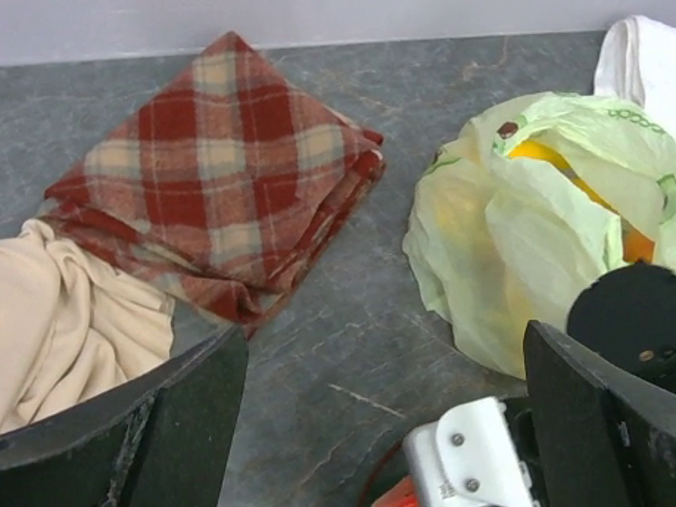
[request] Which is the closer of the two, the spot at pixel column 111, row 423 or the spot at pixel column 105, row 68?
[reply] The spot at pixel column 111, row 423
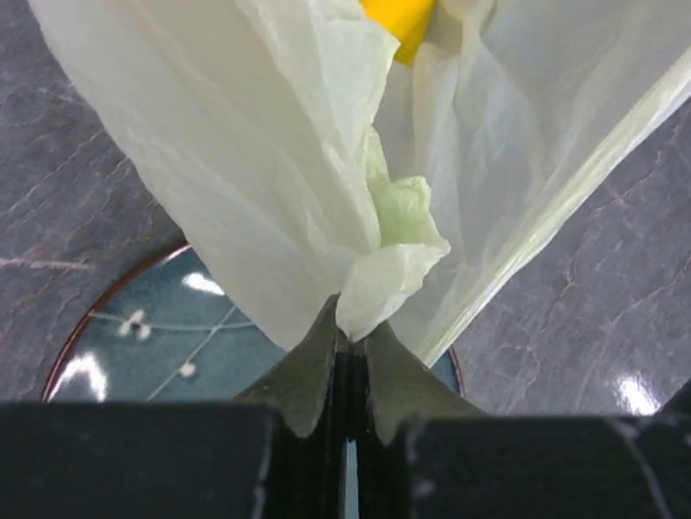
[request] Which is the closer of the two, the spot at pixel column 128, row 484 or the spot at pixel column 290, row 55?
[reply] The spot at pixel column 128, row 484
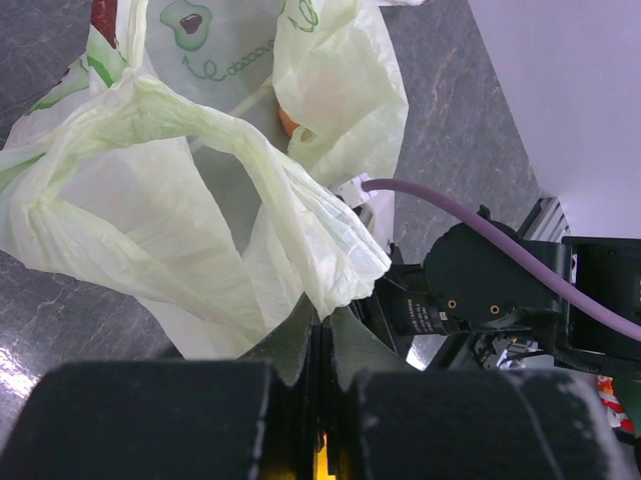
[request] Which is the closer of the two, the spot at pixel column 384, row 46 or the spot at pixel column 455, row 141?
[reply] The spot at pixel column 384, row 46
